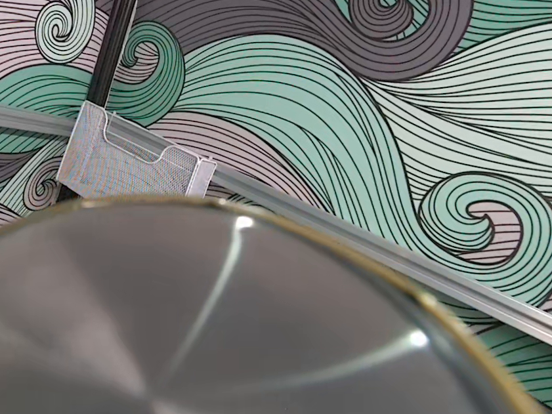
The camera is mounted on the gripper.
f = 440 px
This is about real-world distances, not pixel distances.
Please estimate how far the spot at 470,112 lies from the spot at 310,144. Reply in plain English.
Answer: It's about 200 mm.
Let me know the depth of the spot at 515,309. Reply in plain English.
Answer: About 635 mm.
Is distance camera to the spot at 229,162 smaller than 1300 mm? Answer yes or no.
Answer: yes
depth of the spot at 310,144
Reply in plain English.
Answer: About 713 mm from the camera.
